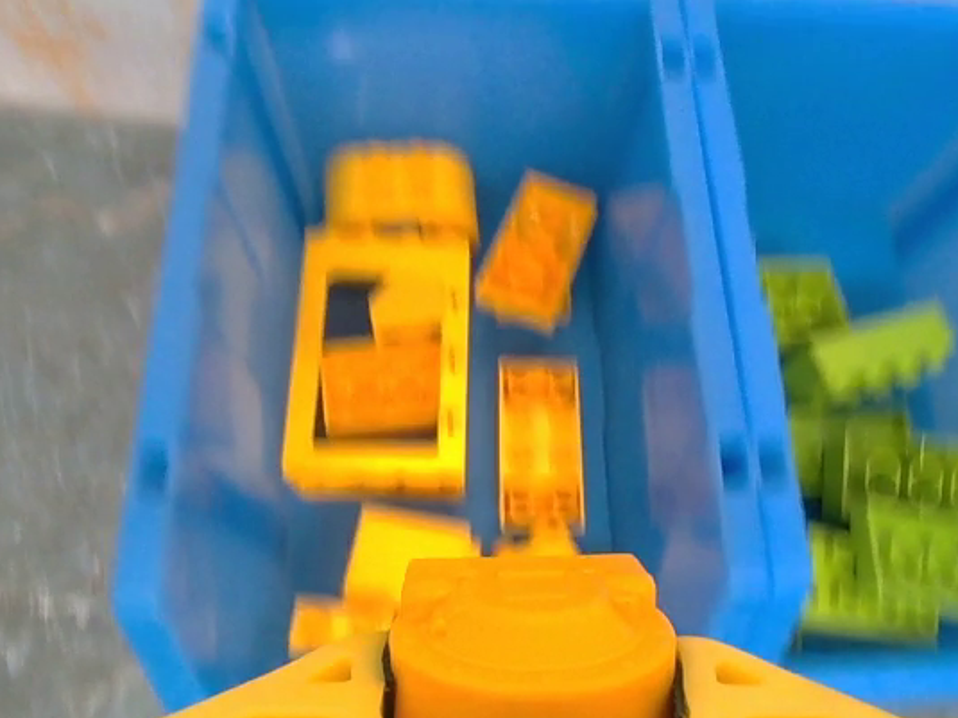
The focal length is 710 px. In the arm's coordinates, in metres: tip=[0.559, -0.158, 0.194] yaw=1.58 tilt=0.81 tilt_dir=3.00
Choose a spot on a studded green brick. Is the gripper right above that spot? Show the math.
Studded green brick: at (949, 557)
Going straight down, the gripper lands at: (533, 677)
Gap right in the image ≈ 0.165 m
Gap up in the image ≈ 0.037 m
Image right, in the arm's axes = (cos(yaw), sin(yaw)) = (cos(1.58), sin(1.58)) = (-0.009, 1.000)
Image up, in the arm's axes = (-sin(yaw), cos(yaw)) = (-1.000, -0.009)
Move = gap right * image right + gap up * image up = 0.165 * (-0.009, 1.000) + 0.037 * (-1.000, -0.009) = (-0.038, 0.165) m
New position = tip + move = (0.559, -0.158) + (-0.038, 0.165) = (0.521, 0.007) m
Length of the move = sqrt((-0.038)^2 + 0.165^2) = 0.169 m
Lined up (within 0.02 m)? 0.169 >= 0.02, so no
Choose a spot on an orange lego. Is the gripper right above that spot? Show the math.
Orange lego: at (530, 264)
Going straight down, the gripper lands at: (533, 677)
Gap right in the image ≈ 0.019 m
Gap up in the image ≈ 0.152 m
Image right, in the arm's axes = (cos(yaw), sin(yaw)) = (cos(1.58), sin(1.58)) = (-0.009, 1.000)
Image up, in the arm's axes = (-sin(yaw), cos(yaw)) = (-1.000, -0.009)
Move = gap right * image right + gap up * image up = 0.019 * (-0.009, 1.000) + 0.152 * (-1.000, -0.009) = (-0.152, 0.018) m
New position = tip + move = (0.559, -0.158) + (-0.152, 0.018) = (0.407, -0.140) m
Length of the move = sqrt((-0.152)^2 + 0.018^2) = 0.153 m
Lined up (within 0.02 m)? 0.153 >= 0.02, so no
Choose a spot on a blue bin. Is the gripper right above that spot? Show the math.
Blue bin: at (914, 142)
Going straight down, the gripper lands at: (533, 677)
Gap right in the image ≈ 0.179 m
Gap up in the image ≈ 0.209 m
Image right, in the arm's axes = (cos(yaw), sin(yaw)) = (cos(1.58), sin(1.58)) = (-0.009, 1.000)
Image up, in the arm's axes = (-sin(yaw), cos(yaw)) = (-1.000, -0.009)
Move = gap right * image right + gap up * image up = 0.179 * (-0.009, 1.000) + 0.209 * (-1.000, -0.009) = (-0.211, 0.177) m
New position = tip + move = (0.559, -0.158) + (-0.211, 0.177) = (0.348, 0.019) m
Length of the move = sqrt((-0.211)^2 + 0.177^2) = 0.275 m
Lined up (within 0.02 m)? 0.275 >= 0.02, so no
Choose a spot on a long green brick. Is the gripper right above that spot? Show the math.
Long green brick: at (846, 607)
Going straight down, the gripper lands at: (533, 677)
Gap right in the image ≈ 0.124 m
Gap up in the image ≈ 0.021 m
Image right, in the arm's axes = (cos(yaw), sin(yaw)) = (cos(1.58), sin(1.58)) = (-0.009, 1.000)
Image up, in the arm's axes = (-sin(yaw), cos(yaw)) = (-1.000, -0.009)
Move = gap right * image right + gap up * image up = 0.124 * (-0.009, 1.000) + 0.021 * (-1.000, -0.009) = (-0.022, 0.124) m
New position = tip + move = (0.559, -0.158) + (-0.022, 0.124) = (0.537, -0.034) m
Length of the move = sqrt((-0.022)^2 + 0.124^2) = 0.126 m
Lined up (within 0.02 m)? 0.126 >= 0.02, so no
